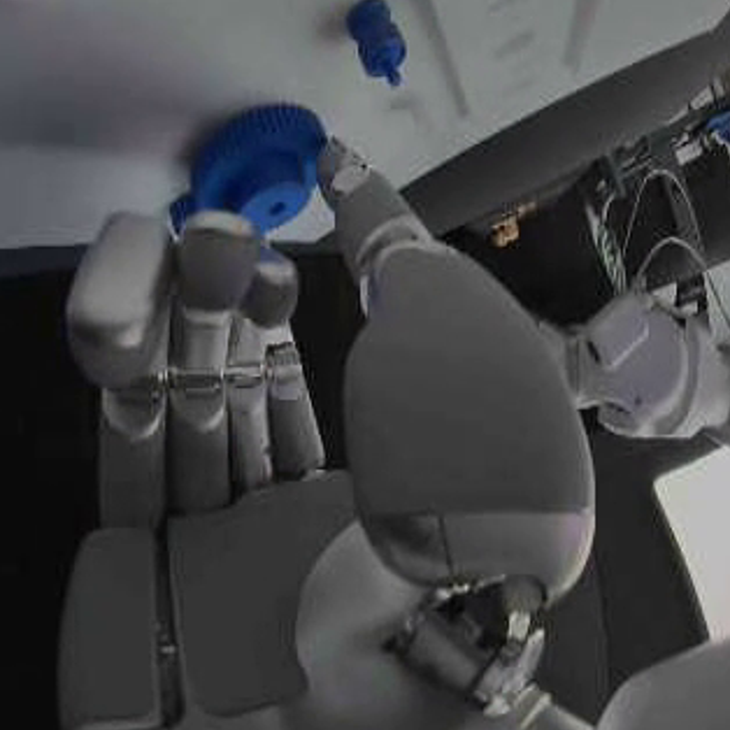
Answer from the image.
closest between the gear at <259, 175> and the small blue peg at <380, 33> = small blue peg
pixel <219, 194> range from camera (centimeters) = 10.7
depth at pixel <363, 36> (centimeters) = 6.7
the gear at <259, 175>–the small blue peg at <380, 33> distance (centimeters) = 6.1
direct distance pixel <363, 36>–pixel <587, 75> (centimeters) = 17.7
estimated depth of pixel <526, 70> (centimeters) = 11.9
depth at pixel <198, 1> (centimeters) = 4.5
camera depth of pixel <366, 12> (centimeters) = 6.5
